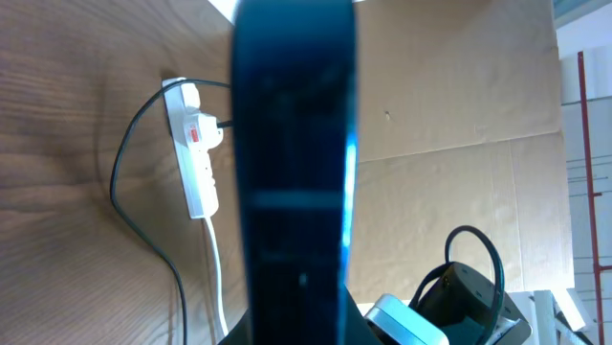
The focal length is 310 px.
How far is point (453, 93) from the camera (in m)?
0.79
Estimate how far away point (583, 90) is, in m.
2.69
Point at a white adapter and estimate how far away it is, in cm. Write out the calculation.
Location: (196, 132)
Edges: (186, 83), (214, 212)
Size in pixels = sqrt((214 - 186)**2 + (212 - 83)**2) = 132 px
True size ~ 19.6 cm
Depth = focal length * true size / size in pixels = 310 * 19.6 / 132 = 46.0 cm
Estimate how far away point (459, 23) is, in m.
0.76
